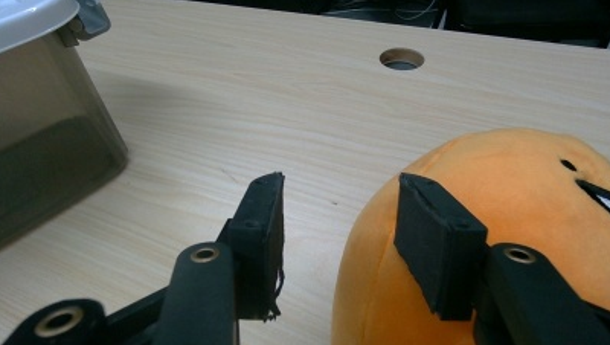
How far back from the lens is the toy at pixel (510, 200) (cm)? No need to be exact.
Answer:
Somewhere near 9 cm.
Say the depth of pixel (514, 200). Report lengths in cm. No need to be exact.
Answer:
Depth: 9 cm.
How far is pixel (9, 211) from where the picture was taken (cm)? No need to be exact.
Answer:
The camera is 24 cm from pixel (9, 211).
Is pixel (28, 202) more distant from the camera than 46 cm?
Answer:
no
